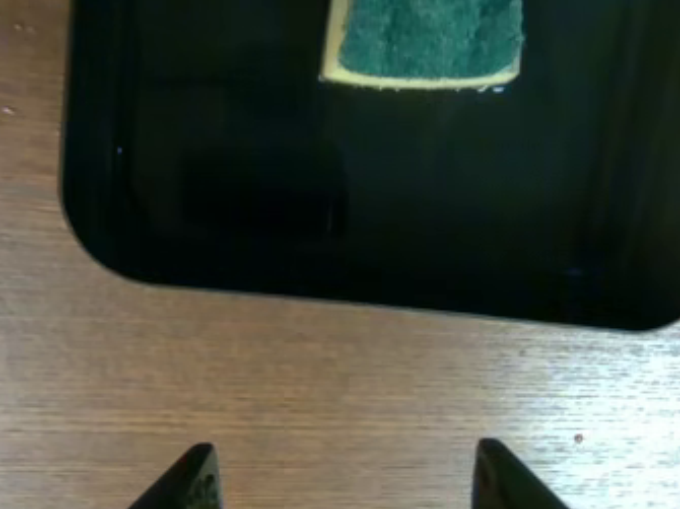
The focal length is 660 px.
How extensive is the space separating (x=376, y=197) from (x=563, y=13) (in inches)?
3.28

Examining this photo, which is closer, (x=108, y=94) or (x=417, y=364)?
(x=108, y=94)

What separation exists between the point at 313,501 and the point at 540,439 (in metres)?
0.089

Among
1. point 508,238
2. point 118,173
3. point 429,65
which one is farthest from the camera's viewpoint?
point 508,238

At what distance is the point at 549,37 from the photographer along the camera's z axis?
8.17 inches

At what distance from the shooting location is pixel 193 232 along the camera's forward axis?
21.2cm

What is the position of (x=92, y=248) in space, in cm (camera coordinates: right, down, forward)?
(-6.4, -0.2, 17.2)

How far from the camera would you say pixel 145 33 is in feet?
0.639

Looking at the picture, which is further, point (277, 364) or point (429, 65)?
point (277, 364)

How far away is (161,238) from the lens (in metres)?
0.210

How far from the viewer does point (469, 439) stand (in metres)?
0.246

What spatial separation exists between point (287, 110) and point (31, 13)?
0.262 feet

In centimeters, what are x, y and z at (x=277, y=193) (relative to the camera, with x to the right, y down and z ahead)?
(-2.0, -2.0, 21.2)

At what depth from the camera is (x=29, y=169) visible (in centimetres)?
20.5

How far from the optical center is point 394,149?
212 millimetres

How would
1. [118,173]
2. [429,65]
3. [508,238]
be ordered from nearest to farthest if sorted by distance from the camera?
1. [429,65]
2. [118,173]
3. [508,238]

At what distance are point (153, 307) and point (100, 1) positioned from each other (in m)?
0.097

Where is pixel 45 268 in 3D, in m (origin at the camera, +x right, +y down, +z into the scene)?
(-0.094, 0.005, 0.213)

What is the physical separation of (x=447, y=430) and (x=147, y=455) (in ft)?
0.355

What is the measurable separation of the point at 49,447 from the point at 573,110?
21.1 cm

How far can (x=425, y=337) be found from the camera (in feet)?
0.765

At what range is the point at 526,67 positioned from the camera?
0.686ft
